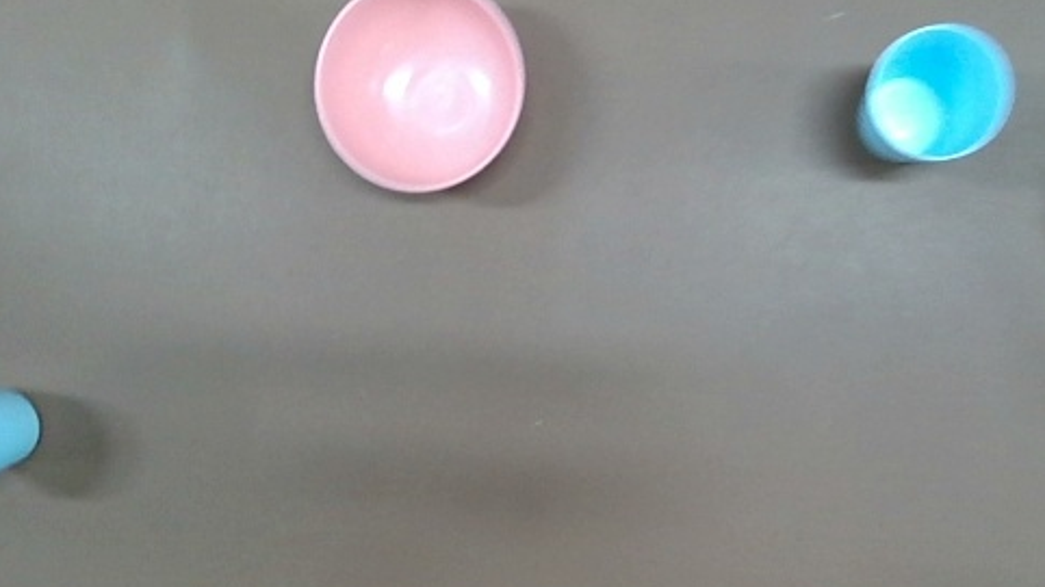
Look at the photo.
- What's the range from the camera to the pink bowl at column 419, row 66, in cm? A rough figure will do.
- 56 cm
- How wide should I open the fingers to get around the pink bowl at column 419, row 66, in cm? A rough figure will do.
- 14 cm
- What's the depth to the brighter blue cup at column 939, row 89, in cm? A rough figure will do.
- 53 cm
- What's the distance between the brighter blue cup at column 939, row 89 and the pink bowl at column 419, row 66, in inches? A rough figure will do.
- 13 in
